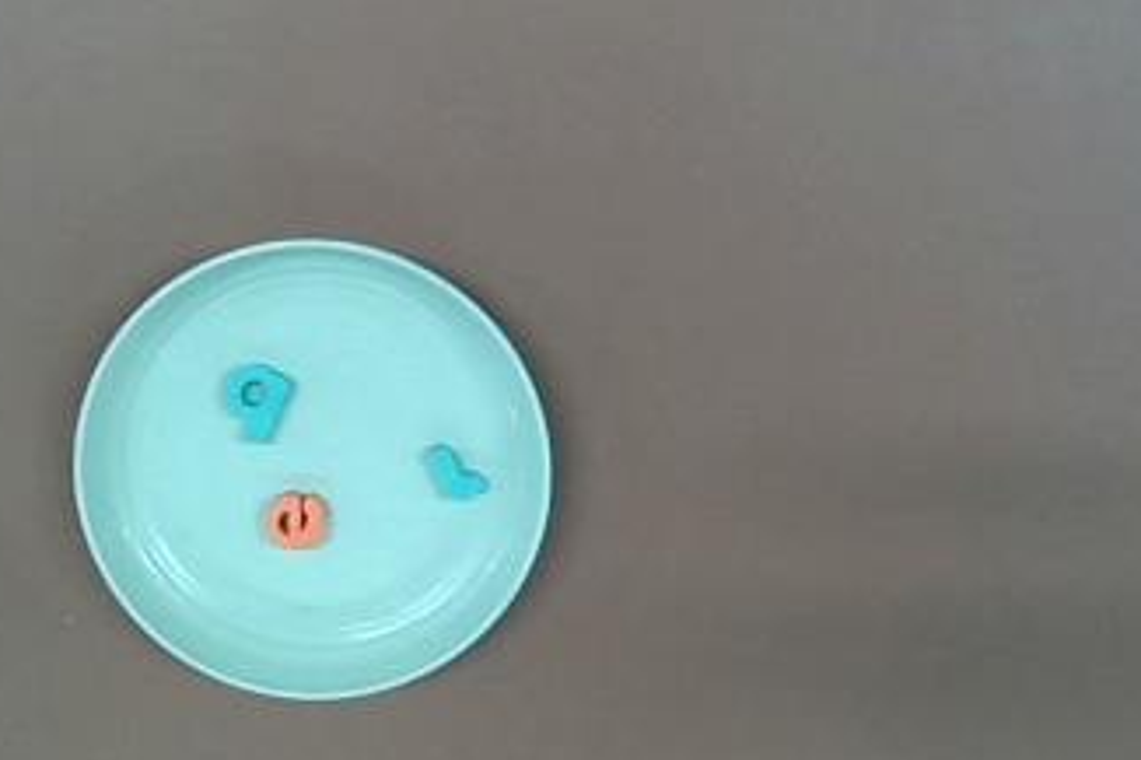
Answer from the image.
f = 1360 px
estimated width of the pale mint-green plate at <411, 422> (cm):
19.9
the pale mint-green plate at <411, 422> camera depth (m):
0.584
